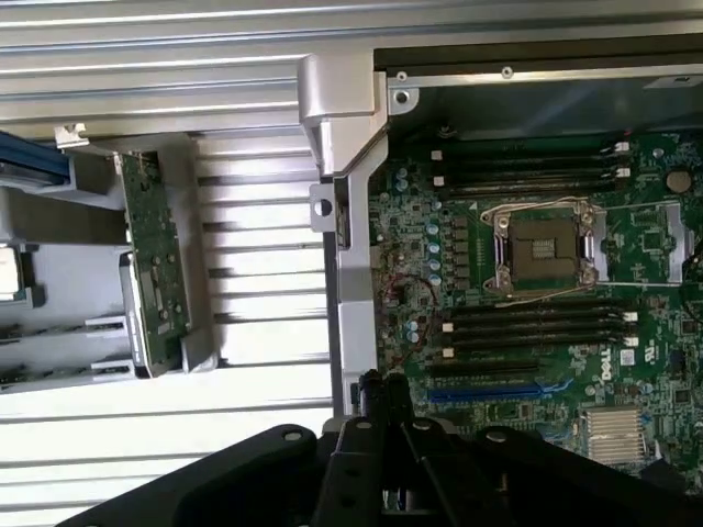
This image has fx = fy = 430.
From the motherboard at [548, 362], how far is the dark strip at [54, 331], in cm? Leave out the unit.

41.7

From the processor socket at [546, 247], how far is the spot at [417, 141], in cm? Leave out the unit.

13.7

From the spot at [532, 462], how far is the spot at [127, 150], in cm? Leave out the unit.

38.1

From the spot at [657, 291], how far is the spot at [307, 43], in cm? Leave out the unit.

36.0

From the spot at [235, 120], how far is the spot at [356, 85], in cm? Leave out the unit.

19.8

Checking: how far is the dark strip at [54, 331] from my camera right now, in cm? Leave out the unit.

36.1

Is the spot at [356, 85] nearer the camera than the spot at [417, 141] is?

yes

